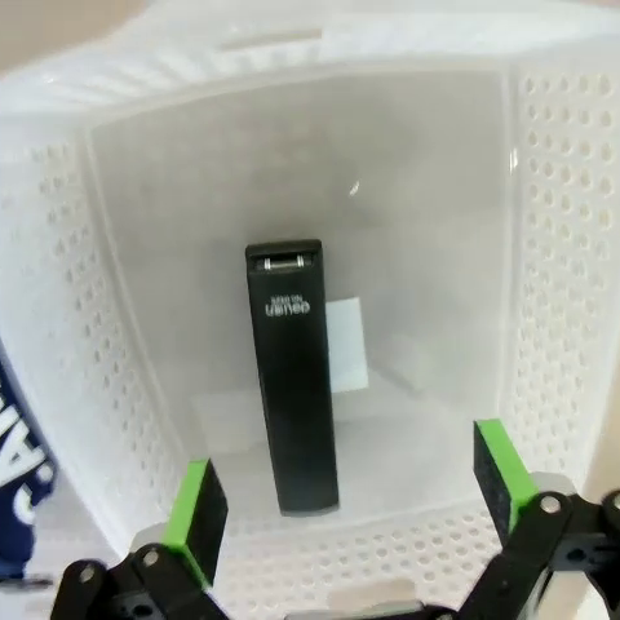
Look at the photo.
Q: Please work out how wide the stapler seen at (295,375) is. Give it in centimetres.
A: 2.7 centimetres
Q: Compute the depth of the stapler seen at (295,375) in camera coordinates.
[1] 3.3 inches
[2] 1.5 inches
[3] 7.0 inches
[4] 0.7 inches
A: [3] 7.0 inches
